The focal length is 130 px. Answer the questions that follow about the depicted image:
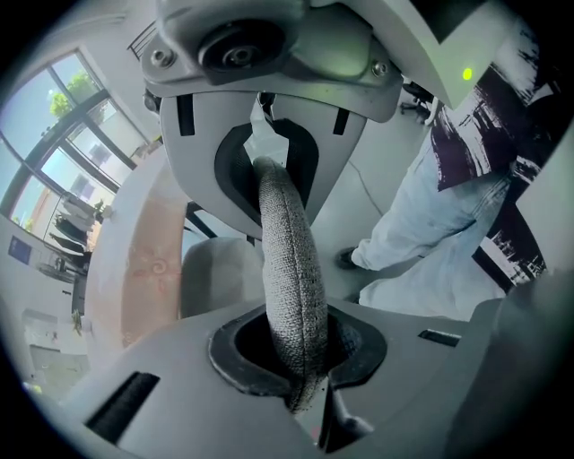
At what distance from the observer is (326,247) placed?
90.0 cm

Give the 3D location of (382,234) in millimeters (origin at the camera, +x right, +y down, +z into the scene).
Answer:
(369, 20, 486)

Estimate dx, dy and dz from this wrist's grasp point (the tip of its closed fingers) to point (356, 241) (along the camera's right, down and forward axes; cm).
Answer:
(43.7, 2.9, 75.6)

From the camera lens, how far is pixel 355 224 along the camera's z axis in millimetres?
913

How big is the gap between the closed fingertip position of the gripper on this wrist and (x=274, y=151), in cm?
165.9

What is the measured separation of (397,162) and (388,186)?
14.80 inches

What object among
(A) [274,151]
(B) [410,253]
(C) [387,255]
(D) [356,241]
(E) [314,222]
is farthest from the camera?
(A) [274,151]

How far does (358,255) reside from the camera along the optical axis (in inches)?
27.42

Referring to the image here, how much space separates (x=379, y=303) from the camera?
485 millimetres

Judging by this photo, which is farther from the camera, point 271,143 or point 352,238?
point 271,143

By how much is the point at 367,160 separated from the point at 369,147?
225 mm

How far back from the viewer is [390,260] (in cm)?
50.7

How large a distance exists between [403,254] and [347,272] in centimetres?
41.3

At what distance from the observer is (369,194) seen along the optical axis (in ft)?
3.210

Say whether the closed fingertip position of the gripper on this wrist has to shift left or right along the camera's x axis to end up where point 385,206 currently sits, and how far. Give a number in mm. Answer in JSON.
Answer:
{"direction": "right", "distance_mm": 711}

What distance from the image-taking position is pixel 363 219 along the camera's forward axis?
0.913 m

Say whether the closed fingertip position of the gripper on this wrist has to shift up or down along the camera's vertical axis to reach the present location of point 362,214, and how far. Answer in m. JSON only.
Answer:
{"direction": "up", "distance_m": 0.163}

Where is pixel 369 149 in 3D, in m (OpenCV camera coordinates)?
(0.819, -0.834, 1.170)

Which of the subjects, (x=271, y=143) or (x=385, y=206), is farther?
(x=271, y=143)

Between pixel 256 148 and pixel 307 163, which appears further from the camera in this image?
pixel 256 148

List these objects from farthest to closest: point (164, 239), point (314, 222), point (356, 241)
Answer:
point (314, 222) → point (356, 241) → point (164, 239)

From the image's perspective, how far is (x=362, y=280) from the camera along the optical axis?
0.761 meters

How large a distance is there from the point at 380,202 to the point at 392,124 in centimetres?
144.4

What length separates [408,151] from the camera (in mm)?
1069

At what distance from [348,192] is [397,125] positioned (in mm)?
1480

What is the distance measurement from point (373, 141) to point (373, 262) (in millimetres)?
1395

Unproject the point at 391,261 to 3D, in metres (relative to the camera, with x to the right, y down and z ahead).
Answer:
(0.440, 0.140, 0.507)
